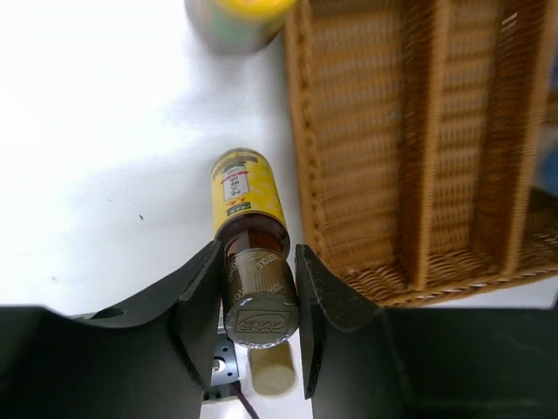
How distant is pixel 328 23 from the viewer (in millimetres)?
262

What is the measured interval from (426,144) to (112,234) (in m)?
0.282

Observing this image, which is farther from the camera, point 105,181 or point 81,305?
point 81,305

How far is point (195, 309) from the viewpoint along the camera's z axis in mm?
94

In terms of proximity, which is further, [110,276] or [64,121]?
[110,276]

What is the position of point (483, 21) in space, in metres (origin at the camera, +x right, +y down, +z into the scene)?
(0.174, -0.157, 0.279)

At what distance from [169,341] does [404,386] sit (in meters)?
0.051

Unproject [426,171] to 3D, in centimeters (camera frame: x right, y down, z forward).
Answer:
(12.2, -3.3, 26.9)

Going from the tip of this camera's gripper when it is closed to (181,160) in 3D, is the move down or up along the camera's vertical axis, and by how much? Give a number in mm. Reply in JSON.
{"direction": "up", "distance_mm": 62}

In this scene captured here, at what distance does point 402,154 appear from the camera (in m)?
0.310

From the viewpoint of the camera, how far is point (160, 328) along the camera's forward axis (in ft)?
0.220

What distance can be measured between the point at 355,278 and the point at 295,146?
0.563 ft

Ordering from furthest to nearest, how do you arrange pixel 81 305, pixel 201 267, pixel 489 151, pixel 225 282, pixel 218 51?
1. pixel 81 305
2. pixel 489 151
3. pixel 218 51
4. pixel 225 282
5. pixel 201 267

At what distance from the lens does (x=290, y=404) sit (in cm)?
44.5

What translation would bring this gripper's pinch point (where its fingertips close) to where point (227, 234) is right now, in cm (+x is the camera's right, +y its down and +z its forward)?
(-1.6, -0.7, 1.0)

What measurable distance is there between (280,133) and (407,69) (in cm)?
11.5

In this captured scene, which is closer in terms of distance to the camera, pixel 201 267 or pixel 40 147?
pixel 201 267

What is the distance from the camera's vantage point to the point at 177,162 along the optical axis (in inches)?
11.70

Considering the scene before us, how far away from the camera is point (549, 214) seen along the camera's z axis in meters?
0.362

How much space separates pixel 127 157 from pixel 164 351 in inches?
10.00

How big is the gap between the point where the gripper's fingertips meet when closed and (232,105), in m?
0.174

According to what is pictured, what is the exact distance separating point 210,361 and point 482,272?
0.317 m

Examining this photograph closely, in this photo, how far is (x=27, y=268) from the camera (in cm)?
31.9

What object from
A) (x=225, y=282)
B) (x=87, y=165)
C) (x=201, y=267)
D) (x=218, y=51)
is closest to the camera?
(x=201, y=267)

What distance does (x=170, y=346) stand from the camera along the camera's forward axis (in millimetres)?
73

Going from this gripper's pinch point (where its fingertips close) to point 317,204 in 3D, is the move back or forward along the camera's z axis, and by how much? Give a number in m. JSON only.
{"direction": "forward", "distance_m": 0.117}

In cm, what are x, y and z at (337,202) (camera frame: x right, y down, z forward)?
(6.2, -1.0, 32.7)
